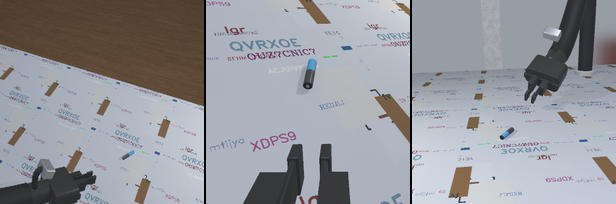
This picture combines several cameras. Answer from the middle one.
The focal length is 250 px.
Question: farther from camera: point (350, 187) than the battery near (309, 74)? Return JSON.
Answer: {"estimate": false}

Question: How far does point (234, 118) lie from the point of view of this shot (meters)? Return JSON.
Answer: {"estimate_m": 0.227}

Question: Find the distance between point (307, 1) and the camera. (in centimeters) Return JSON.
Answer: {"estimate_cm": 41.6}

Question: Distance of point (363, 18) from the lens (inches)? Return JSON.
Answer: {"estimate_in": 16.7}

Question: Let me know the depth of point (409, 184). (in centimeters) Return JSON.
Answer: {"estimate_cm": 21.6}

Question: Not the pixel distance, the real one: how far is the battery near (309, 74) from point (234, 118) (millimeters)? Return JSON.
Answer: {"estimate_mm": 93}

